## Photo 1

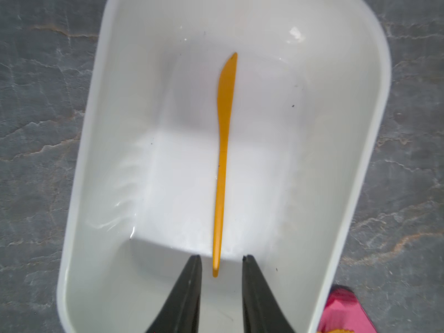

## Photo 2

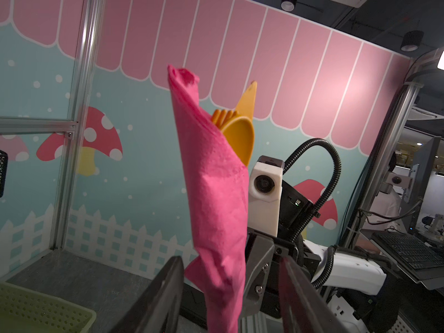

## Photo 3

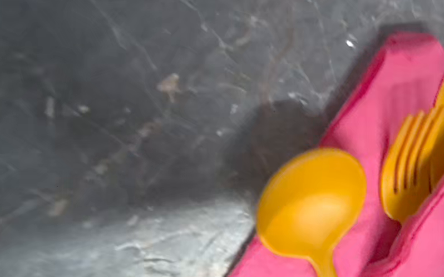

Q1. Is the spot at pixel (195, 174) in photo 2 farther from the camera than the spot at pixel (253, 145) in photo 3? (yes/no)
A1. No

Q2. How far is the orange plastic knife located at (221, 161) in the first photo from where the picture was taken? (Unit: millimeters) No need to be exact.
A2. Approx. 171 mm

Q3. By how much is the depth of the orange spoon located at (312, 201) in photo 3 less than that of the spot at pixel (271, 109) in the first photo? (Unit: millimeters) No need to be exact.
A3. 51 mm

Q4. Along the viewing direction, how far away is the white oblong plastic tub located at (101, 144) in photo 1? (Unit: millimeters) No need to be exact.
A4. Approx. 113 mm

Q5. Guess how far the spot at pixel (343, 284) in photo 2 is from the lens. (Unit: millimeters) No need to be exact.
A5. Approx. 352 mm

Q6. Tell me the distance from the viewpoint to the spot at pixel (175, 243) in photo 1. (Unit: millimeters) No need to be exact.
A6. Approx. 180 mm

